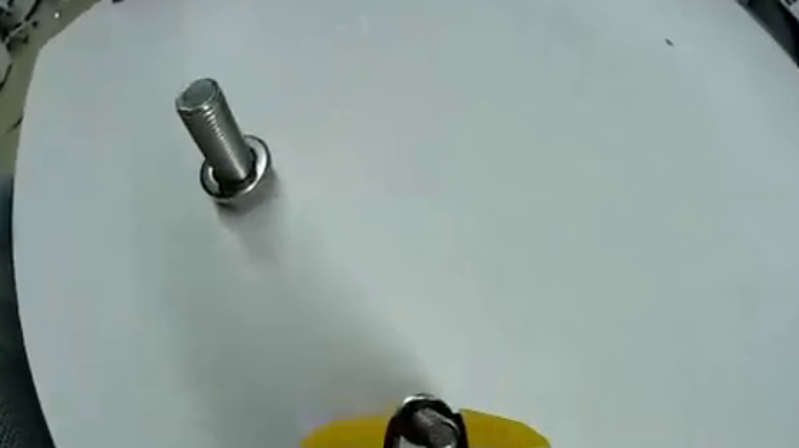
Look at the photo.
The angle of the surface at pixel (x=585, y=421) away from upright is 90°.
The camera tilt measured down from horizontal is 65°.
